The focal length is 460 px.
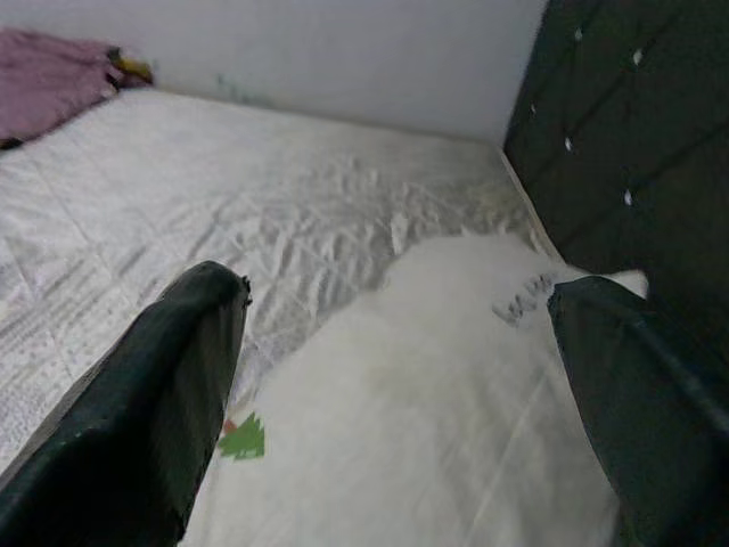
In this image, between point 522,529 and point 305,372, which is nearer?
point 522,529

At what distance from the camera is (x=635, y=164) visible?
0.699m

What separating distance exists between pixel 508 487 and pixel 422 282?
0.767ft

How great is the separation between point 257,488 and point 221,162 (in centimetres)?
84.5

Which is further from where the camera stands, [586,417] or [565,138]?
[565,138]

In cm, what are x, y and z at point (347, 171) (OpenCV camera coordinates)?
(-4.0, -22.8, 107.8)

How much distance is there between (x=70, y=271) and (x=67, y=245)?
71mm

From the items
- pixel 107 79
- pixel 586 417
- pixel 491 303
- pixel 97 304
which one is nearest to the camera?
pixel 586 417

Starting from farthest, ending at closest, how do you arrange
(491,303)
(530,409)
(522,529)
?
(491,303) > (530,409) > (522,529)

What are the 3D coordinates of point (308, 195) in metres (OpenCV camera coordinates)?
(-0.117, -0.153, 0.955)

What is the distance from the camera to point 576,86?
93.0 centimetres

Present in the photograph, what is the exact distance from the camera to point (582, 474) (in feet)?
1.121

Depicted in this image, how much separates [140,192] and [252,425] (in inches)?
26.39

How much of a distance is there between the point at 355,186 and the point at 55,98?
2.549ft

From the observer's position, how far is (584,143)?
864 millimetres

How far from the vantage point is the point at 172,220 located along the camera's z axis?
31.86 inches

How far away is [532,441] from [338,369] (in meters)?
0.158

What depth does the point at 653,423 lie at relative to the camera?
7.0cm

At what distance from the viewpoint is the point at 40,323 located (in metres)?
0.580

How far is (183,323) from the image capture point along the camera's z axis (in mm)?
72

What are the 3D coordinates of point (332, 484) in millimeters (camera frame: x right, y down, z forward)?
(-22, 141, 303)

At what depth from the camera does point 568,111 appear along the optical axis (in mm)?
949

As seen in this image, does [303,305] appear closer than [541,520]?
No
